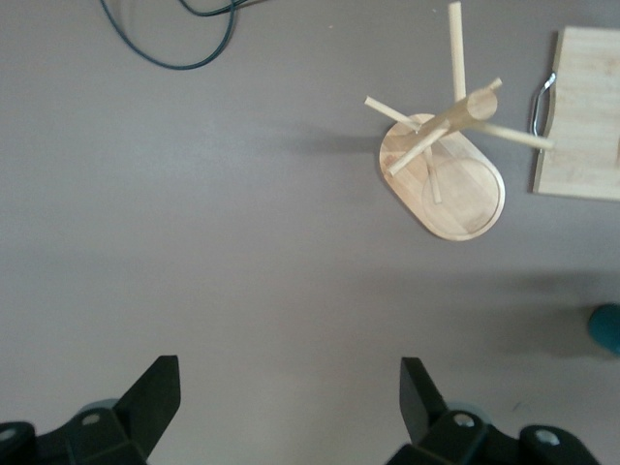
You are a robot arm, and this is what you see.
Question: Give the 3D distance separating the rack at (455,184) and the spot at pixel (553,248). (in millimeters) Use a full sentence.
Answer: Measured in 3D, the distance from the rack at (455,184) to the spot at pixel (553,248) is 192 mm.

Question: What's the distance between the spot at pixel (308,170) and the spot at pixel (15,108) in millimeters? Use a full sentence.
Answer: The direct distance between the spot at pixel (308,170) and the spot at pixel (15,108) works out to 481 mm.

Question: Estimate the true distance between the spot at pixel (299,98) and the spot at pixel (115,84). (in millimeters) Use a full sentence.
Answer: As the crow flies, the spot at pixel (299,98) to the spot at pixel (115,84) is 293 mm.

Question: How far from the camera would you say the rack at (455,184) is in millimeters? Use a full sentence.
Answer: The distance between the lens and the rack at (455,184) is 579 mm.

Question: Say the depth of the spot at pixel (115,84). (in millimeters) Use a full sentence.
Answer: The distance between the lens and the spot at pixel (115,84) is 589 mm.

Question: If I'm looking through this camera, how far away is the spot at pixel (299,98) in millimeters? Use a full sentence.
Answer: In camera coordinates, the spot at pixel (299,98) has a depth of 581 mm.

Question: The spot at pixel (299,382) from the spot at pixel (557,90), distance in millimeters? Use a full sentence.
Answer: Measured point to point, the spot at pixel (299,382) and the spot at pixel (557,90) are 609 mm apart.

